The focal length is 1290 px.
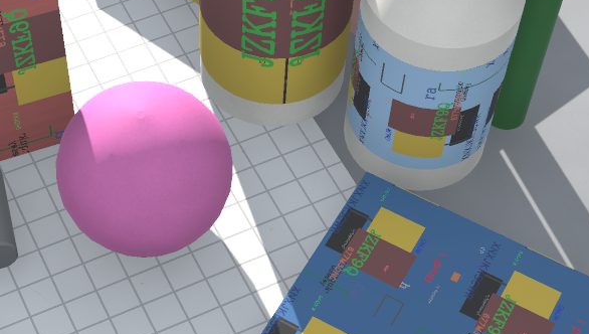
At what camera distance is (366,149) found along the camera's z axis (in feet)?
1.719

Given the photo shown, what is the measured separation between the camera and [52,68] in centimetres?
49.3

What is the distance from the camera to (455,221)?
50.7 cm

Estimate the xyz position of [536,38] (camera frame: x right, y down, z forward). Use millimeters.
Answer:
(94, -50, 503)

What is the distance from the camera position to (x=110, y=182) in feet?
1.490

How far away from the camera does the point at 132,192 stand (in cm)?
45.4

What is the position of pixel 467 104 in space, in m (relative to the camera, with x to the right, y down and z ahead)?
(0.065, -0.024, 0.488)

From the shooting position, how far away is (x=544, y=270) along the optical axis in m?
0.496

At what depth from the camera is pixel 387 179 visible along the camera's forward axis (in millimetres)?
529

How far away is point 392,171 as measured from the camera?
0.523 meters

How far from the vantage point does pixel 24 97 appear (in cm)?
50.0
